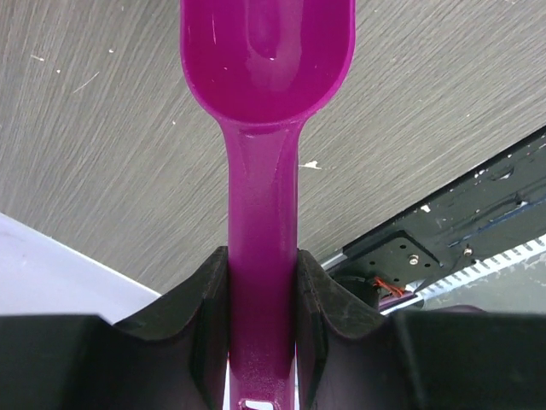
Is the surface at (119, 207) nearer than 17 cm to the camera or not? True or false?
false
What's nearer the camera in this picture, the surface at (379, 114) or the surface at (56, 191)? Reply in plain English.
Looking at the surface at (379, 114) and the surface at (56, 191), what sits nearer the lens is the surface at (379, 114).
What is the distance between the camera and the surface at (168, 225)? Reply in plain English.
The depth of the surface at (168, 225) is 42.0 cm.
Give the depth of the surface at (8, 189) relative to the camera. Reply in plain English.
From the viewpoint of this photo, the surface at (8, 189) is 41.4 cm away.
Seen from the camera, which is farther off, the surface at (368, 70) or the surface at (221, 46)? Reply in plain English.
Depth comparison of the surface at (368, 70) and the surface at (221, 46): the farther is the surface at (368, 70).
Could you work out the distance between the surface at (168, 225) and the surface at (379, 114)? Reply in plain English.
A string stretched from the surface at (168, 225) to the surface at (379, 114) would measure 25.8 cm.
